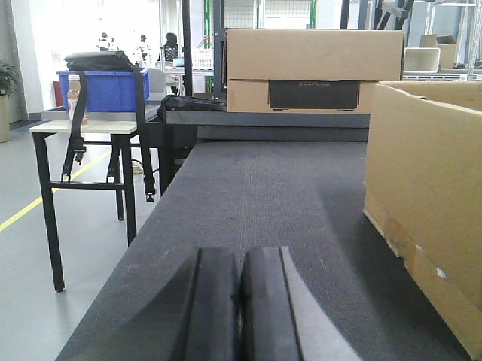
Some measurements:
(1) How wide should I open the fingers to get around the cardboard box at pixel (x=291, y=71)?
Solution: Approx. 21.9cm.
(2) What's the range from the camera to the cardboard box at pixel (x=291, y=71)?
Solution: Approx. 101.2cm.
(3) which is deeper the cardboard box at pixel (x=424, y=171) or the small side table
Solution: The small side table.
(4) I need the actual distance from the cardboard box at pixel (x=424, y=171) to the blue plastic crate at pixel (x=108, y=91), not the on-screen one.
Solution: Approx. 144.8cm.
